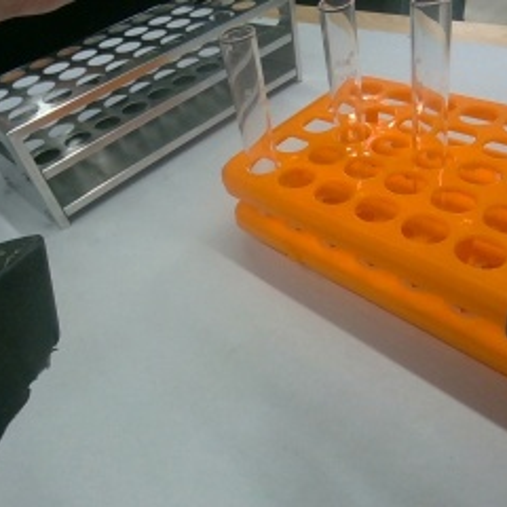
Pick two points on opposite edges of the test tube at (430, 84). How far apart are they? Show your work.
Real size: about 1.4 cm
Opposite edges: (412, 84), (448, 84)
Size in pixels = 448 - 412 = 36 px
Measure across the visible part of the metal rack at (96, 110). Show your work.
Real size: about 10.9 cm
Opposite edges: (108, 28), (182, 144)
Size in pixels = sqrt((182 - 108)^2 + (144 - 28)^2) = 138 px
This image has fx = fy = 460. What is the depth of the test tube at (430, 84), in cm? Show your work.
Distance from the camera = focal length * real size / size in pixels = 460 * 1.4 / 36 = 17.9 cm
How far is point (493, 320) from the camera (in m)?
0.16
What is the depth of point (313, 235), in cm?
20.8
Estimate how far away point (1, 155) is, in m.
0.30
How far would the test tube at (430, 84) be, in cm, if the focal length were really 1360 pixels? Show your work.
Distance from the camera = focal length * real size / size in pixels = 1360 * 1.4 / 36 = 52.9 cm
